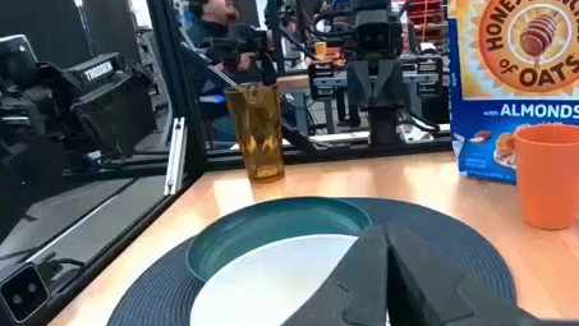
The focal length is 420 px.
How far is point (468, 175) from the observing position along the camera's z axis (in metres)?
0.60

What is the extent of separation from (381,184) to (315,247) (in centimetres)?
31.3

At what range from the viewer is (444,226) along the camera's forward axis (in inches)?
18.44

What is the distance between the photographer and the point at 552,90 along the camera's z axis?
1.592 ft

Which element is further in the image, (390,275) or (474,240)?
(474,240)

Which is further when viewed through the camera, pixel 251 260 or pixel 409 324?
pixel 251 260

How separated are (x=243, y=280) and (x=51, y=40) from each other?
11.859ft

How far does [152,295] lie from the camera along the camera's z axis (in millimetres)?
433

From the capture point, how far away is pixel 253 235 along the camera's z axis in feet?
1.67

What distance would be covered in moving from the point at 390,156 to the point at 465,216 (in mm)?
273

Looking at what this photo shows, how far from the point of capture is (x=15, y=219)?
332.1cm

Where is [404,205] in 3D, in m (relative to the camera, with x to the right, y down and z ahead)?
(0.154, 0.056, 0.538)

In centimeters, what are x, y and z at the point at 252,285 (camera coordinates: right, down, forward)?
(-2.8, 9.7, 32.9)

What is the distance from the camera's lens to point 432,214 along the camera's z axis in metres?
0.50

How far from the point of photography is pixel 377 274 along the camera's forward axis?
0.07 metres

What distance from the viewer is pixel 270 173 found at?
0.71 metres

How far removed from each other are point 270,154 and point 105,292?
32.7 cm

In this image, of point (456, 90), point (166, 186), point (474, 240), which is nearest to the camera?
point (474, 240)

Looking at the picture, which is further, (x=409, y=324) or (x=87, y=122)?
(x=87, y=122)

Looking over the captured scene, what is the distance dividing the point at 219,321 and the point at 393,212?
0.977 ft

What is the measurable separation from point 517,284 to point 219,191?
0.48 meters

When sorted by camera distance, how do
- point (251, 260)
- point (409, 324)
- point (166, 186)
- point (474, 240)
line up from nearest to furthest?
point (409, 324) < point (251, 260) < point (474, 240) < point (166, 186)

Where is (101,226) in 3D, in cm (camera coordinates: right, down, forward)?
(-132.2, 45.8, 309.4)
